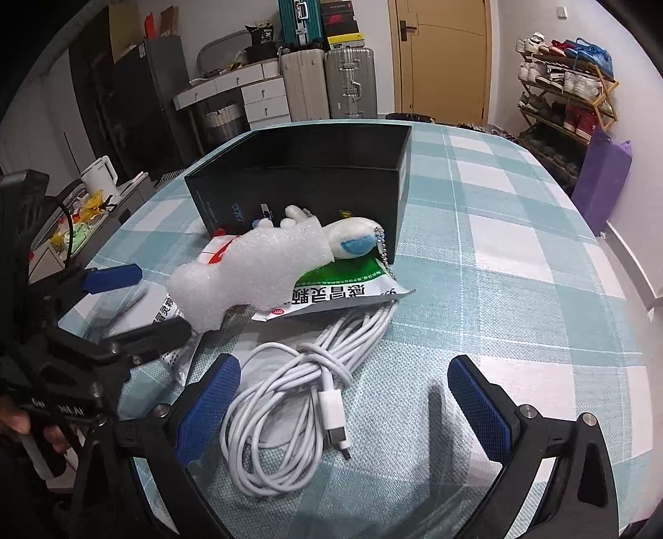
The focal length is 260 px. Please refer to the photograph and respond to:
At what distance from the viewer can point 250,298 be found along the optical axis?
0.427ft

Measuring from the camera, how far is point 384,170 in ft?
0.45

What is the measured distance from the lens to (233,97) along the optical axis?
155.2 centimetres

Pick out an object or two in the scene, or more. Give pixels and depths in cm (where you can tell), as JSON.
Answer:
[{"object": "white foam sheet", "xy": [253, 274], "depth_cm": 12.5}, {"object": "green sachet", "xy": [344, 294], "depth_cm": 13.4}, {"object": "open black box", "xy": [307, 183], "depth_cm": 15.8}, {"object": "coiled white cable", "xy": [298, 398]}, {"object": "purple bag", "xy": [605, 178]}]

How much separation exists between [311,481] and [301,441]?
2.3 centimetres

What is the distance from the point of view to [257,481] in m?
0.09

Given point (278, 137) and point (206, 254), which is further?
point (278, 137)

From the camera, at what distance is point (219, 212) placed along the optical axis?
0.659 ft

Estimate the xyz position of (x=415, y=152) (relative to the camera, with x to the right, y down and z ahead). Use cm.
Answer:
(11.3, -21.1, 34.8)

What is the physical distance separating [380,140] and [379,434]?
9.90 inches

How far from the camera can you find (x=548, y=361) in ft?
0.41

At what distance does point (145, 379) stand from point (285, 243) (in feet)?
0.49

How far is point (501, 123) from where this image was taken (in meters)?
1.68

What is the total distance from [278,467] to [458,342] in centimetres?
12.7

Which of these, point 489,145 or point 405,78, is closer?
point 489,145

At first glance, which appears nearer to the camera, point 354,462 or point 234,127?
point 354,462

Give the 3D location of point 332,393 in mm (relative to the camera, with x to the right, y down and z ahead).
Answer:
(-5, 48, 109)

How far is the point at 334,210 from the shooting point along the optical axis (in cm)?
17.0
